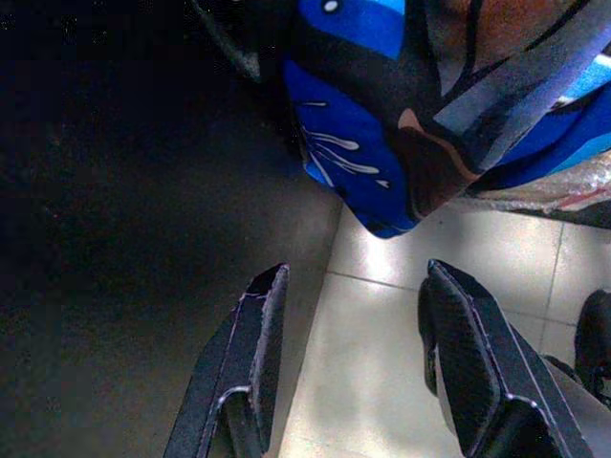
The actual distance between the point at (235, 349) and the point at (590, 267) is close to 0.658 metres.
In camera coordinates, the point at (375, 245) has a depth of 0.640 metres.
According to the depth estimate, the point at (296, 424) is 0.658 metres from the camera.
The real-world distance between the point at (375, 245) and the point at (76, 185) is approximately 0.559 metres.
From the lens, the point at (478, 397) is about 0.075 metres away.
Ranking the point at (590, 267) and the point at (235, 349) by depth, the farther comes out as the point at (590, 267).
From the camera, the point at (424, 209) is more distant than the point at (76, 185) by 0.124 metres.
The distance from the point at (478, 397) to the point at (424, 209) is 0.172 metres.
